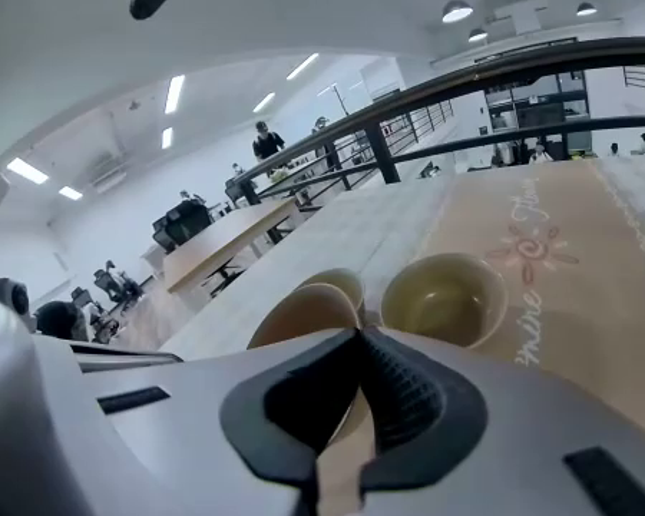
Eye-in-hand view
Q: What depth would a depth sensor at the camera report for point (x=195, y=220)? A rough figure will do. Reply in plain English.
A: Measured from the camera, point (x=195, y=220) is 253 centimetres away.
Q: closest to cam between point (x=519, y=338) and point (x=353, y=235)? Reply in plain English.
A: Of point (x=519, y=338) and point (x=353, y=235), nearest the camera position is point (x=519, y=338).
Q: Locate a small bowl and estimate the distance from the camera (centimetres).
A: (x=449, y=298), 22 centimetres
